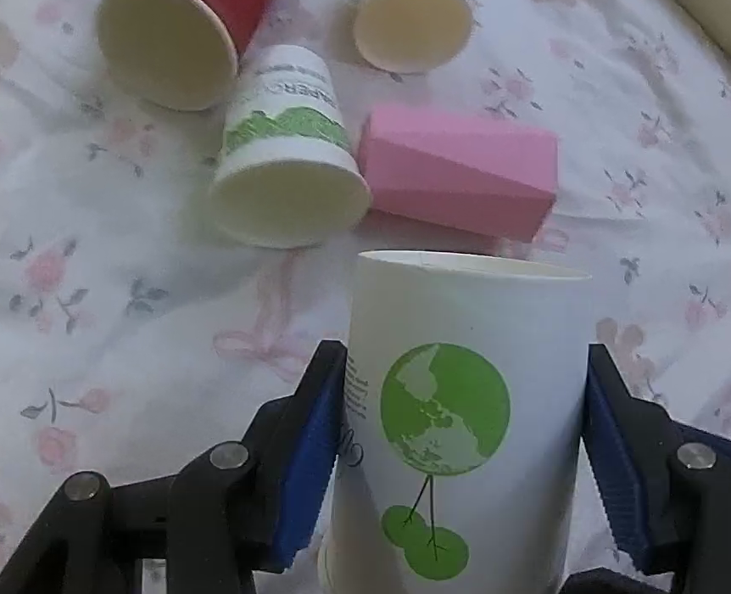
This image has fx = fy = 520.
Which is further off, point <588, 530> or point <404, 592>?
Point <588, 530>
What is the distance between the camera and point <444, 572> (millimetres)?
90 millimetres
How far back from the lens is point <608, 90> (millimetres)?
349 millimetres
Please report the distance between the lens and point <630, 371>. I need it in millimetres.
288 millimetres
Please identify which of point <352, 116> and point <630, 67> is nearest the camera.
Point <352, 116>
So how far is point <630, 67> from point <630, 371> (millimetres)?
252 millimetres
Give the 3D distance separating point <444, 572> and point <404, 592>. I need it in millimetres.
10 millimetres
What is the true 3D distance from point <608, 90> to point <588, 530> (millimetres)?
316 millimetres
